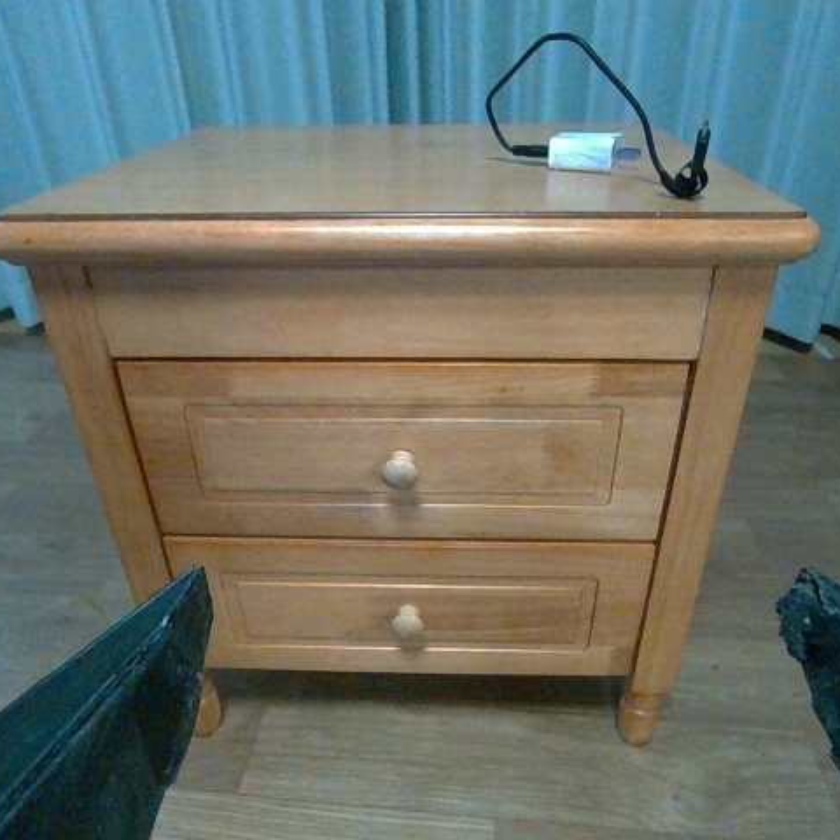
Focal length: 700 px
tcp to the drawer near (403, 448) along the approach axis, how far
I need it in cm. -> Around 32.5 cm forward.
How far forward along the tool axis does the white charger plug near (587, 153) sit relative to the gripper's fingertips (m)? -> 0.428 m ahead.
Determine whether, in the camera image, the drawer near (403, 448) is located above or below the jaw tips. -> The drawer near (403, 448) appears above the jaw tips in the camera image.
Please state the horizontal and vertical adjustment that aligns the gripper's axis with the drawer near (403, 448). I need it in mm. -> Move the gripper 27 mm to the left and 178 mm down.
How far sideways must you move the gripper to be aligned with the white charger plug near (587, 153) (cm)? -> I'd say 9.8 cm to the right.
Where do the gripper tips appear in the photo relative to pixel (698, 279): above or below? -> The gripper tips appear below pixel (698, 279) in the photo.
